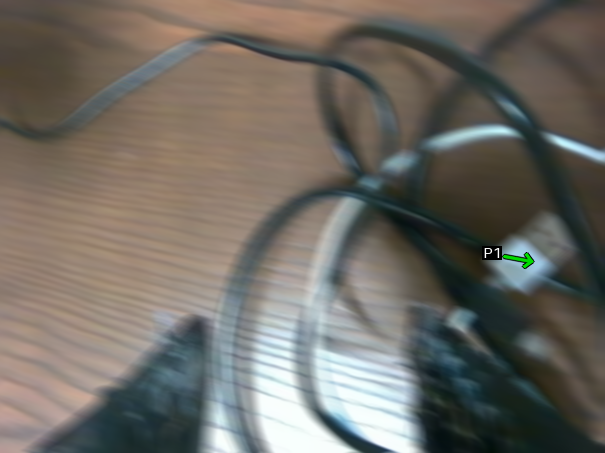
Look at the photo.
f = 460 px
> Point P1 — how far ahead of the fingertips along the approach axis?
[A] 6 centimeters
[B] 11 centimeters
A
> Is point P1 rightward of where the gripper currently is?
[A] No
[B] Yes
B
